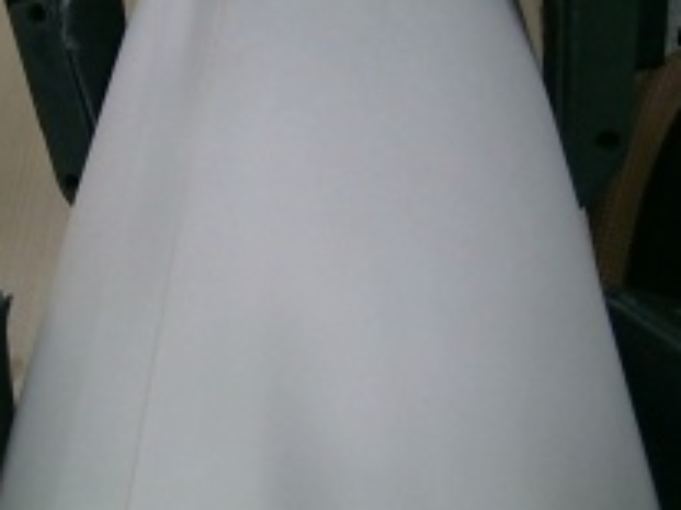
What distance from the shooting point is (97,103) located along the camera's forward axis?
0.367 feet

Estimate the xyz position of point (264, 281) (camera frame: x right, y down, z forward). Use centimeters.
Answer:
(-0.7, 0.3, 6.7)

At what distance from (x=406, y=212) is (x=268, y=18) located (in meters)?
0.033

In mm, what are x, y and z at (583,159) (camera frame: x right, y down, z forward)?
(33, -13, 107)

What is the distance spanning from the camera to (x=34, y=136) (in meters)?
0.209

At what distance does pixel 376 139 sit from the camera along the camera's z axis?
79 millimetres

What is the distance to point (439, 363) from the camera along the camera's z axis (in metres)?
0.063

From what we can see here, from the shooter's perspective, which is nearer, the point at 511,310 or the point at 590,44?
the point at 511,310

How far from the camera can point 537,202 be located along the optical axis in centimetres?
8.2

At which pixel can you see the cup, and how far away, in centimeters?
(324, 291), 6.7 centimeters

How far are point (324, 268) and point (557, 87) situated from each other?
5.3 cm

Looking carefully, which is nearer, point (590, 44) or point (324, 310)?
point (324, 310)

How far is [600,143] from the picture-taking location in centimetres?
10.8

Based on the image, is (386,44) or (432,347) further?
(386,44)

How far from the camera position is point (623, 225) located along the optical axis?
28.2 centimetres

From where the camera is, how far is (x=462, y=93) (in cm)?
8.7

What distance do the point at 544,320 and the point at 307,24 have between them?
45 millimetres
